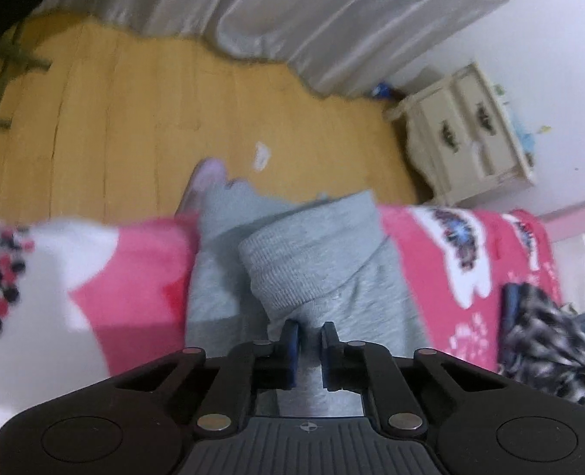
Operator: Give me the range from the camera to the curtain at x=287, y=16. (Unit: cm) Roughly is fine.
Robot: Somewhere near 83 centimeters.
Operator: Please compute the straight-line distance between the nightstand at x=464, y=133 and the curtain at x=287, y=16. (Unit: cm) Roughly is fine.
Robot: About 76 centimeters.
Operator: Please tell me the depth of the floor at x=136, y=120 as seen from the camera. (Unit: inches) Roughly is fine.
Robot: 27 inches from the camera.
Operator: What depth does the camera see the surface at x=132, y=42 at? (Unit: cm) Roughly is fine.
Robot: Its depth is about 73 centimeters.
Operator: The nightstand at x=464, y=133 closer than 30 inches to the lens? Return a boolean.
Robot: False
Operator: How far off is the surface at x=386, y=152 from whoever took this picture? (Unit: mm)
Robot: Roughly 1267 millimeters from the viewpoint.
